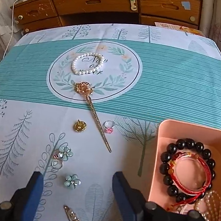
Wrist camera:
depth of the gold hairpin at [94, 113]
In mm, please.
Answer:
Looks like 247 millimetres.
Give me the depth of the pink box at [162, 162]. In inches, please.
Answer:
The pink box at [162, 162] sits about 7.7 inches away.
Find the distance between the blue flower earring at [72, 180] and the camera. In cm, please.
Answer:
I'd say 19.4 centimetres.
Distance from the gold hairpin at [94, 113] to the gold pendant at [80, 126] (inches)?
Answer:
About 1.2 inches apart.
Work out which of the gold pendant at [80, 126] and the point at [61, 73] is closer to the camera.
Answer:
Closer: the gold pendant at [80, 126]
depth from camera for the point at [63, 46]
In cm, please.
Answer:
It's 39.2 centimetres away.
